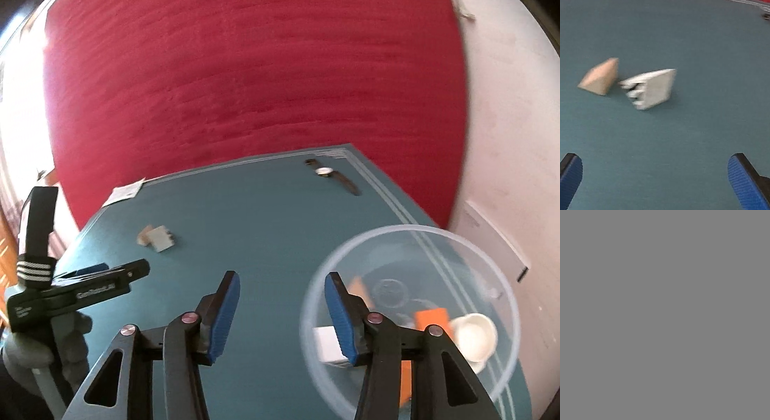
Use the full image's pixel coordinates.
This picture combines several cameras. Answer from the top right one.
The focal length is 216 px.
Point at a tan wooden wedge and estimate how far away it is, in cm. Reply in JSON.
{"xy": [600, 77], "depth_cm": 19.1}
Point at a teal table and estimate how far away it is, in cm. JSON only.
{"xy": [656, 140], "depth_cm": 18.1}
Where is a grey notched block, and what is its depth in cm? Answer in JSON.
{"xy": [651, 88], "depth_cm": 18.5}
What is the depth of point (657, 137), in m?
0.184
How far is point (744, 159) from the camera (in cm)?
10.4
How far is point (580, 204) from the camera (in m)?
0.136
